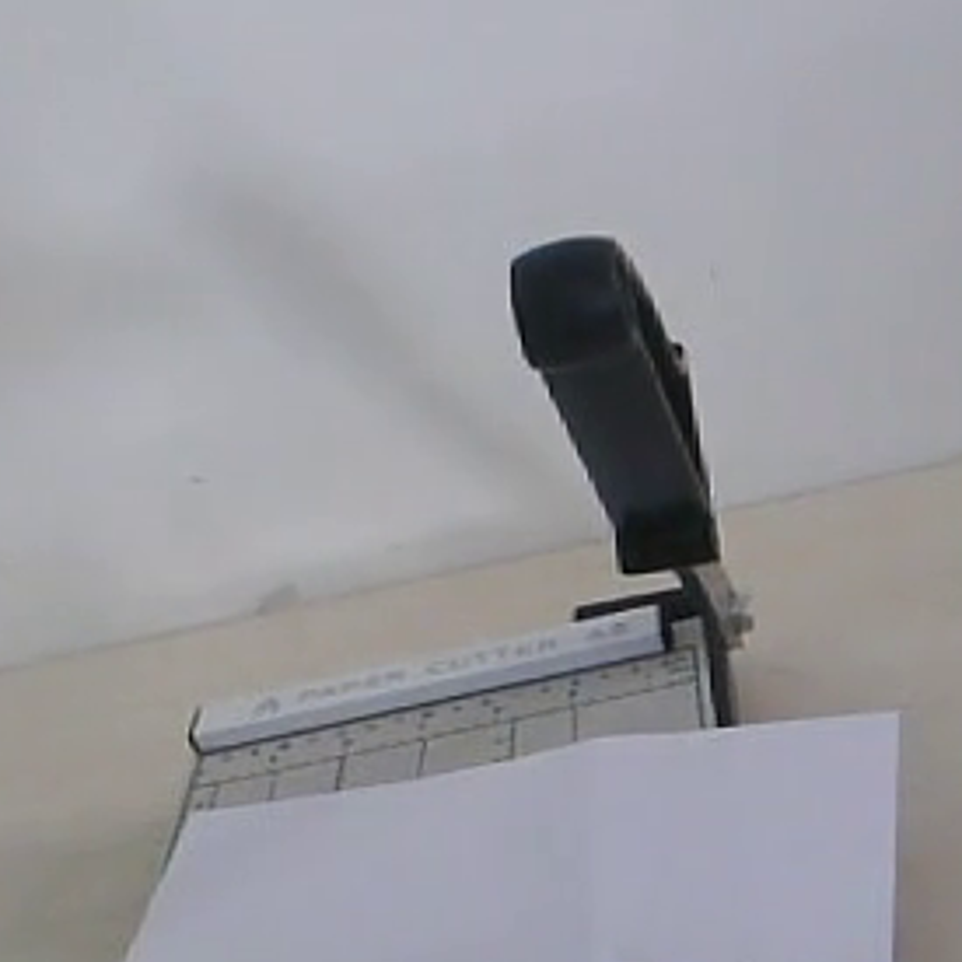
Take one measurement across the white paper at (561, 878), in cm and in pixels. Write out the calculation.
Actual size ~ 21.6 cm
Opposite edges: (152, 907), (892, 856)
Size in pixels = sqrt((892 - 152)**2 + (907 - 856)**2) = 742 px
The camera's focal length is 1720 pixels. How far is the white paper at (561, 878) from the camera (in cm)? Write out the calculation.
Depth = focal length * actual size / size in pixels = 1720 * 21.6 / 742 = 50.1 cm
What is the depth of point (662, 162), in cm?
61.4
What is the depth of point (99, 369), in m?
0.669
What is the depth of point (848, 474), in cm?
68.2
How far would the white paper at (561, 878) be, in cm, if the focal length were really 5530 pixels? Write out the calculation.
Depth = focal length * actual size / size in pixels = 5530 * 21.6 / 742 = 161.0 cm
